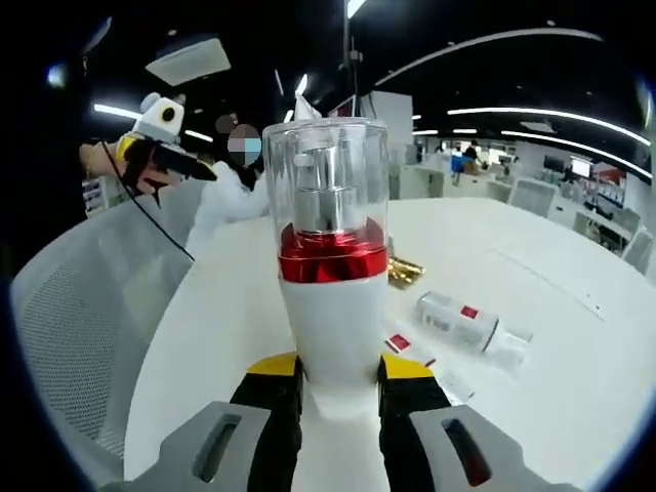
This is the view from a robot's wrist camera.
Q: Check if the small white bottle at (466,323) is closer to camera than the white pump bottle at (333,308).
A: no
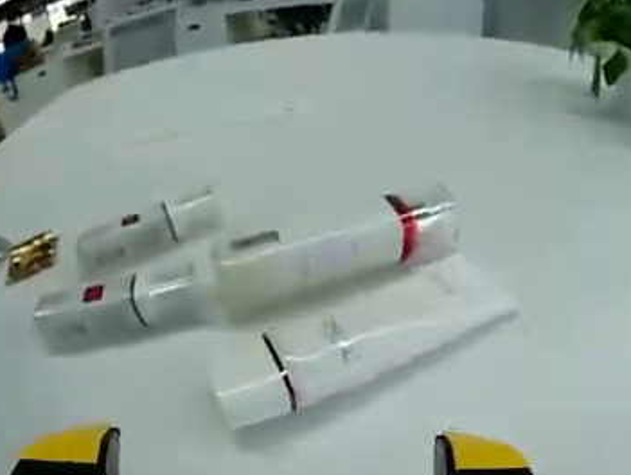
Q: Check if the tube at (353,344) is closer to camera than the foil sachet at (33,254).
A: yes
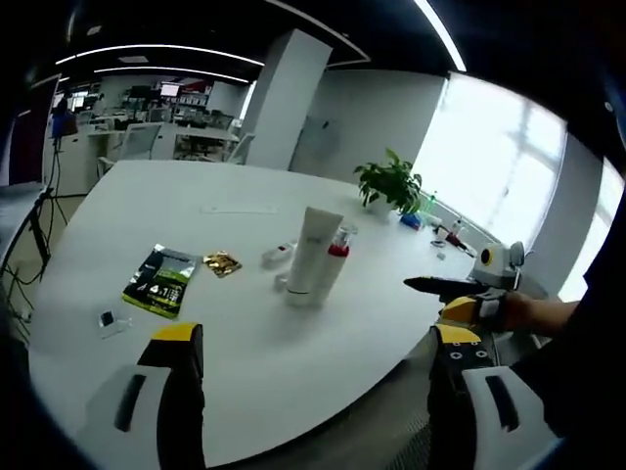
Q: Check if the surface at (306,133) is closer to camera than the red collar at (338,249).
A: no
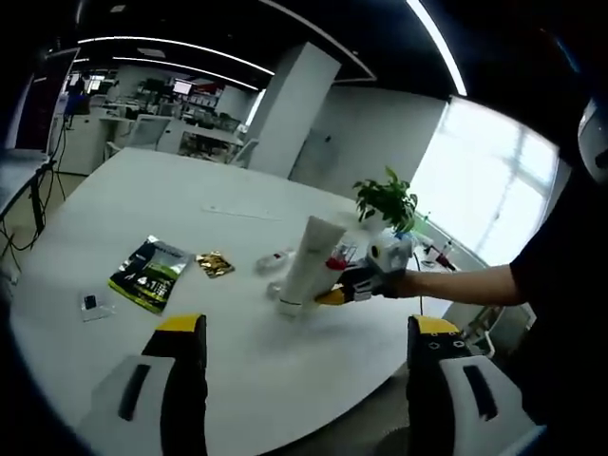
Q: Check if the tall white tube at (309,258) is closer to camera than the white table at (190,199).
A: yes
